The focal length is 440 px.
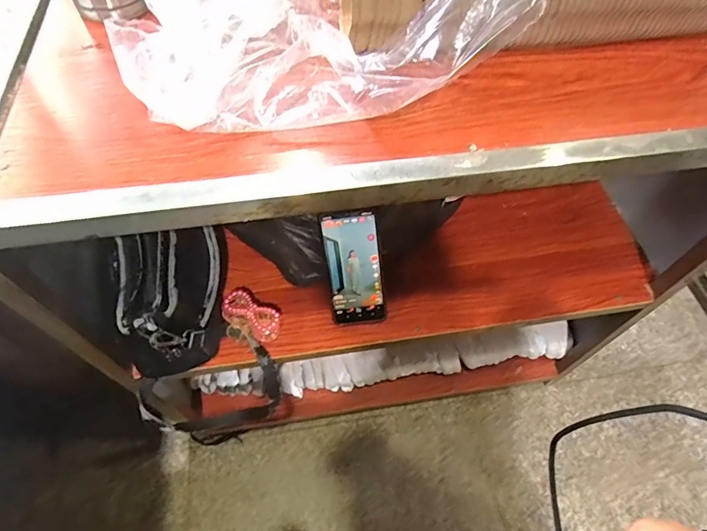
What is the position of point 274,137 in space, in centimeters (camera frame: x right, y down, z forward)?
(-6.7, -10.9, 37.5)

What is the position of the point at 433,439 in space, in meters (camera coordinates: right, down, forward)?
(0.176, 0.383, 0.967)

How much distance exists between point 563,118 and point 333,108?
0.205m

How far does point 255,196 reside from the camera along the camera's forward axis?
336 millimetres

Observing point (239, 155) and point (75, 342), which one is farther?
point (75, 342)

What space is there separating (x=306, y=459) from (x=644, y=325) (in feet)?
2.942

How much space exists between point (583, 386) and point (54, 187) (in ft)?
3.545

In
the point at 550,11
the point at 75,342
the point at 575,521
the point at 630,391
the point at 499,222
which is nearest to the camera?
the point at 550,11

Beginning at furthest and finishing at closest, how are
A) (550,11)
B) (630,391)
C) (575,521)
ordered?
1. (630,391)
2. (575,521)
3. (550,11)

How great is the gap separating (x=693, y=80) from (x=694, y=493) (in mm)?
918

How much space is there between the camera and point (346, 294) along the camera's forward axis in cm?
60.0

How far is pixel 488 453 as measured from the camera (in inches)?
38.44

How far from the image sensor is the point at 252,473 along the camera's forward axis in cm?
90.7

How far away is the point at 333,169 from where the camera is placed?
0.357 metres

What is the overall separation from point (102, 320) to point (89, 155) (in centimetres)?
25.6

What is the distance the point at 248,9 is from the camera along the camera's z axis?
43.5 centimetres

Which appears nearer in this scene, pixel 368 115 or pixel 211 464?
pixel 368 115

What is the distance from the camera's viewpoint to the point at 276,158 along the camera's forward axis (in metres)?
0.361

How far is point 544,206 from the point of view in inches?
29.16

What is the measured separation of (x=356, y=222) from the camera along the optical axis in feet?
1.841

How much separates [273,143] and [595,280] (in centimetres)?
55.1

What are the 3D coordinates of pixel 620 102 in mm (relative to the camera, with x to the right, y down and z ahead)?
(250, -153, 412)

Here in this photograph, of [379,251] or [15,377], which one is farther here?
[15,377]
